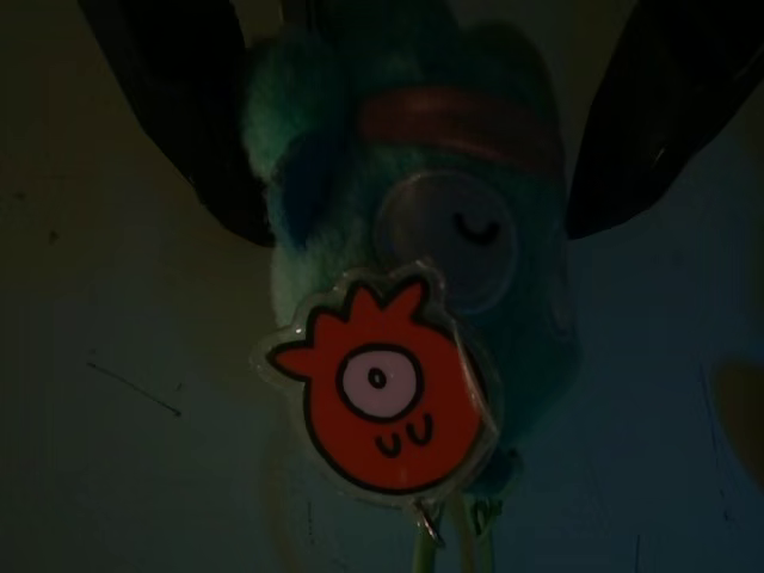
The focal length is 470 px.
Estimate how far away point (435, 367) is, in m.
0.071
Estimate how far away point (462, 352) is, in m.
0.072
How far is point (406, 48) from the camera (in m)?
0.084
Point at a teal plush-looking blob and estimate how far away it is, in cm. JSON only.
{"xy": [370, 193], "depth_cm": 7.7}
